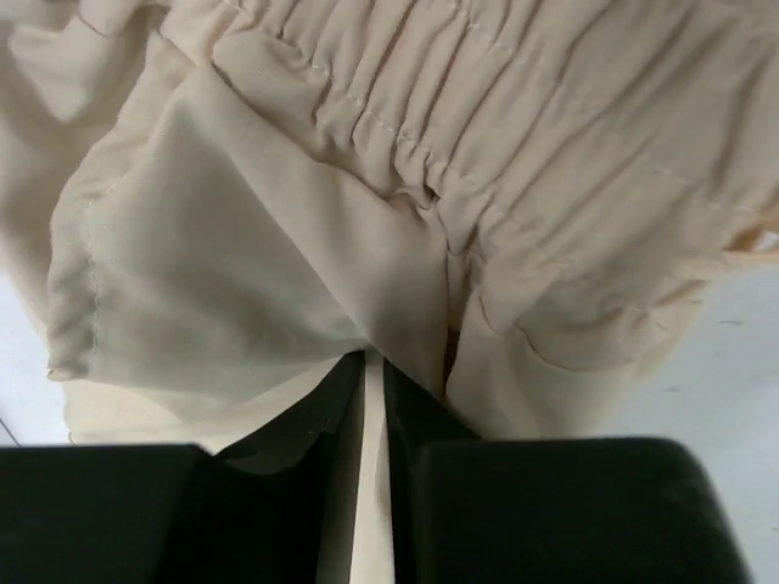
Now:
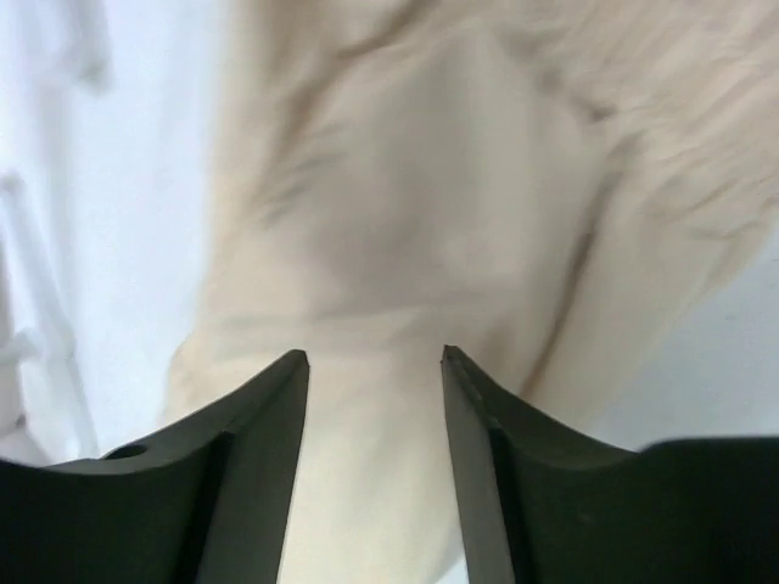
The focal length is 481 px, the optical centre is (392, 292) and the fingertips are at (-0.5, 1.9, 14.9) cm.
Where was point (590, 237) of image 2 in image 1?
[455, 335]
